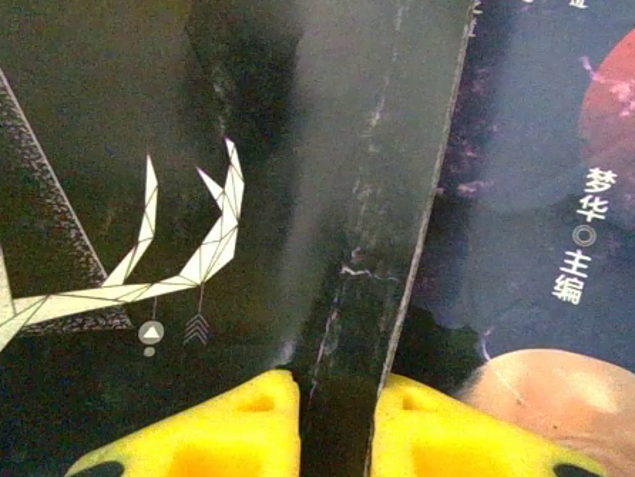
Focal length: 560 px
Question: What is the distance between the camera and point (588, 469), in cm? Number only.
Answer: 6.4

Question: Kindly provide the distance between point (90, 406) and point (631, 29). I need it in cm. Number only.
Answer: 11.9

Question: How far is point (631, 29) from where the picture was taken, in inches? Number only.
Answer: 3.1

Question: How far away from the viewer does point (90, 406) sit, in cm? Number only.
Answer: 11.6

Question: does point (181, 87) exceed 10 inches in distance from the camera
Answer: No

